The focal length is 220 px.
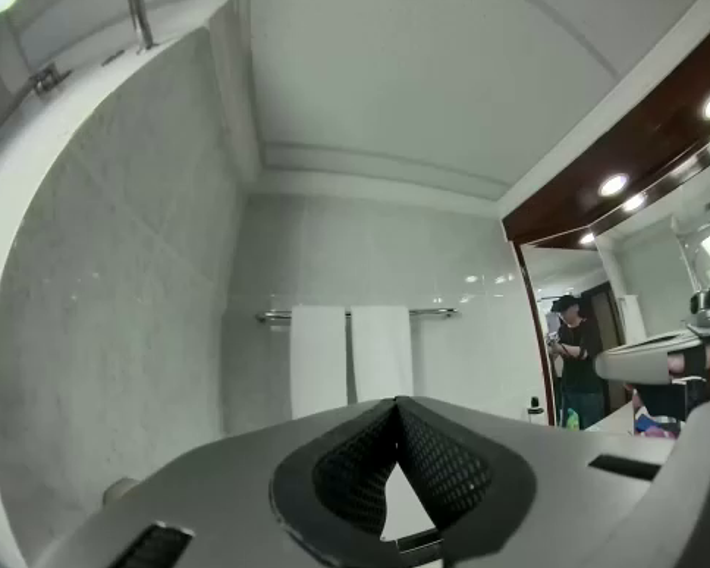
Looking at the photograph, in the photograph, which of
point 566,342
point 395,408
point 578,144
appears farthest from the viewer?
point 566,342

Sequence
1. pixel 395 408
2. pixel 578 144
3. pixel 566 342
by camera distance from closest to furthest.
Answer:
1. pixel 395 408
2. pixel 578 144
3. pixel 566 342

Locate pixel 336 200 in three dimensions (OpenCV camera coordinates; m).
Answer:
(-0.074, -0.315, 0.817)

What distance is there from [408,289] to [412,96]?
59.7cm

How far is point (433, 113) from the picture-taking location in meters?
0.538

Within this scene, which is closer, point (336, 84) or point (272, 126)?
point (336, 84)

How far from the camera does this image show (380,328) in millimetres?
593

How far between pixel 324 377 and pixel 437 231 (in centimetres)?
68.1

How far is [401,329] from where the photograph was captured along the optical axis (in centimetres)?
60.0

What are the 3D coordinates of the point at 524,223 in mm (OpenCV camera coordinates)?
(744, -278, 795)

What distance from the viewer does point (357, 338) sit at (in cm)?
58.3

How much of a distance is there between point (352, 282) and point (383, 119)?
20.28 inches

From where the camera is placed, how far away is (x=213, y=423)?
1.592ft

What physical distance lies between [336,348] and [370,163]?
0.628 meters

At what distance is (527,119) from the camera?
485mm

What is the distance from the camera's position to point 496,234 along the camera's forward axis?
2.942 ft

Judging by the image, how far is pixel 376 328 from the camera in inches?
23.34

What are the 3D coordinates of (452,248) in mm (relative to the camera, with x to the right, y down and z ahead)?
(386, -144, 822)

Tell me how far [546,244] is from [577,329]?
0.433 meters

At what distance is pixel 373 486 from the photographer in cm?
7.7

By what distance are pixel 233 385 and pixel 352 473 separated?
0.644 meters

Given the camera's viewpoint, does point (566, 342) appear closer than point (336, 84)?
No

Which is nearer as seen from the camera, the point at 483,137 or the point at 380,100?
the point at 380,100
